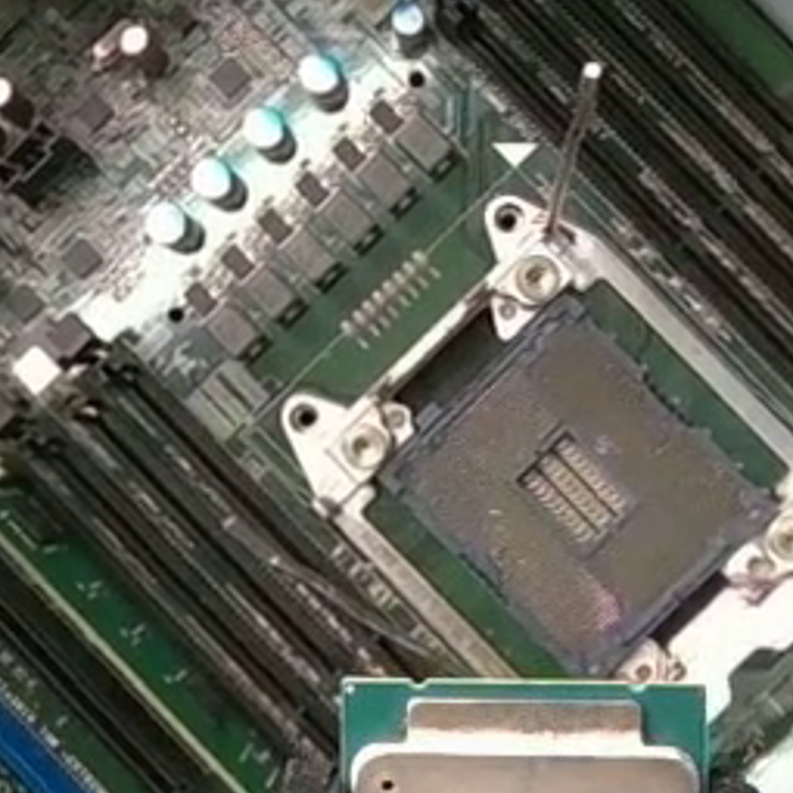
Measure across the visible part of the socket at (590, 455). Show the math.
True span ≈ 5.0 cm
Edges: (481, 576), (655, 385)
Span in pixels = √((655 - 481)² + (576 - 385)²) = 258 px
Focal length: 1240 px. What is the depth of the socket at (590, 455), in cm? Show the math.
Distance = focal length × true span / span in pixels = 1240 × 5.0 / 258 = 24.0 cm
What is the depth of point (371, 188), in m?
0.241
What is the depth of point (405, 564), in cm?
24.4
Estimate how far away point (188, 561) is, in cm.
24.5
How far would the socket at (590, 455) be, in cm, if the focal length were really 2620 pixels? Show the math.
Distance = focal length × true span / span in pixels = 2620 × 5.0 / 258 = 50.8 cm
